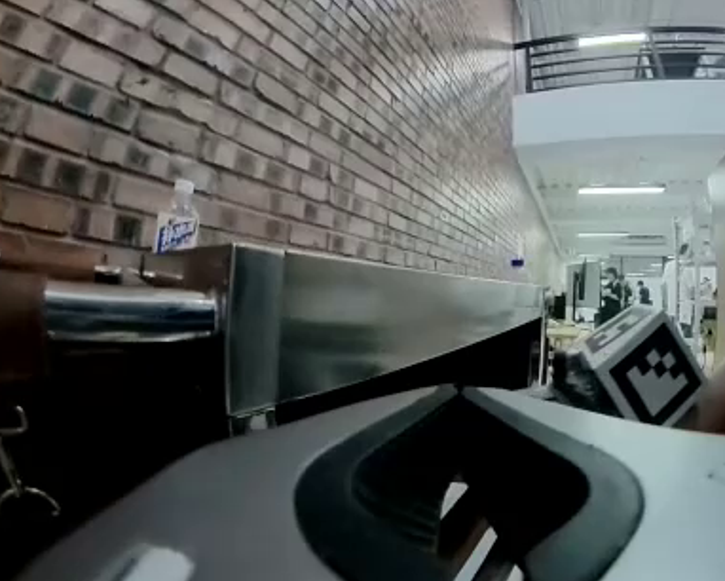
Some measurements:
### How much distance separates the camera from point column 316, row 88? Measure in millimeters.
approx. 672 millimeters

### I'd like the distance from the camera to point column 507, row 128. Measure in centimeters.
approx. 211 centimeters

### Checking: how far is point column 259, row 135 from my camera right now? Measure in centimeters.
approx. 59 centimeters

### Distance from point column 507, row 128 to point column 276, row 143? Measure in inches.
approx. 94 inches

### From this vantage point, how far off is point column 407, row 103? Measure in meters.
approx. 0.97 meters

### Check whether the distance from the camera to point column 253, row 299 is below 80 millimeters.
no

